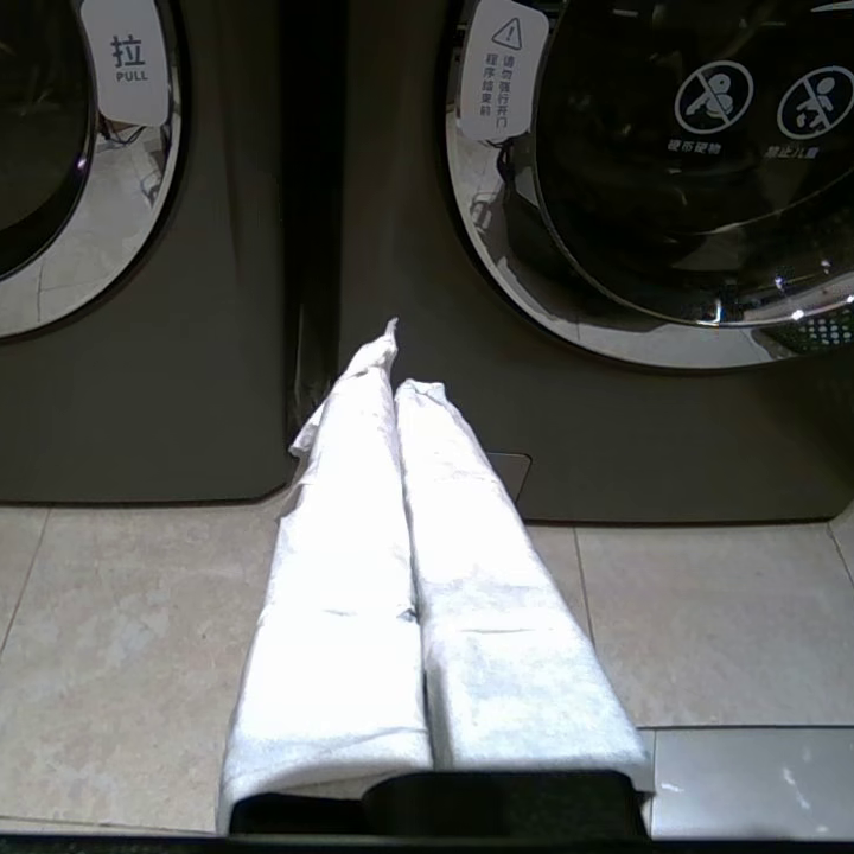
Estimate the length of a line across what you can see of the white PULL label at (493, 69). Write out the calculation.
True span: about 5.5 cm
Edges: (462, 64), (536, 78)
Apparent span = sqrt((536 - 462)^2 + (78 - 64)^2) = 75 px
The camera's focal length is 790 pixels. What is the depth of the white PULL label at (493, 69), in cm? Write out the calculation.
Depth = focal length * true span / apparent span = 790 * 5.5 / 75 = 57.9 cm
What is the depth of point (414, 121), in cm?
60.3
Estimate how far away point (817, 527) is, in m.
1.00
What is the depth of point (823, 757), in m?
0.57
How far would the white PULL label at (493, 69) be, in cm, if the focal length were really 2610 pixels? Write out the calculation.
Depth = focal length * true span / apparent span = 2610 * 5.5 / 75 = 191.4 cm
